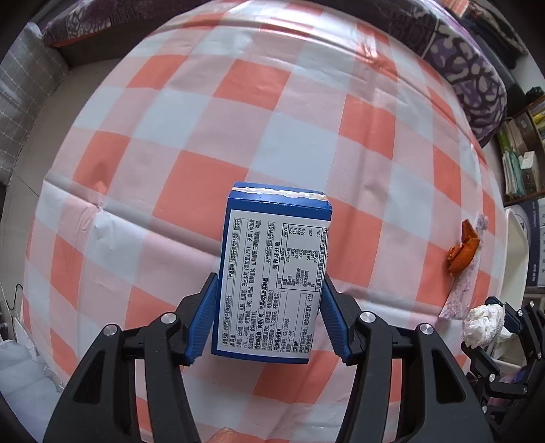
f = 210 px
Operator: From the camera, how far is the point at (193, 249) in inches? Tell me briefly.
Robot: The point at (193, 249) is at a depth of 5.3 in.
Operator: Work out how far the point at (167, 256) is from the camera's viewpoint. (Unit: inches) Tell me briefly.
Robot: The point at (167, 256) sits 5.2 in from the camera.
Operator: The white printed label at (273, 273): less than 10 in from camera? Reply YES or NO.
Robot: YES
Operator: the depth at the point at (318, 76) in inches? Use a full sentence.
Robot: The camera is separated from the point at (318, 76) by 6.3 in.
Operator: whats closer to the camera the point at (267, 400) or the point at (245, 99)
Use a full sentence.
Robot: Of the point at (267, 400) and the point at (245, 99), the shallower in depth is the point at (267, 400).
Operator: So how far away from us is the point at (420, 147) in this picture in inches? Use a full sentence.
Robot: From the look of it, the point at (420, 147) is 6.3 in from the camera.
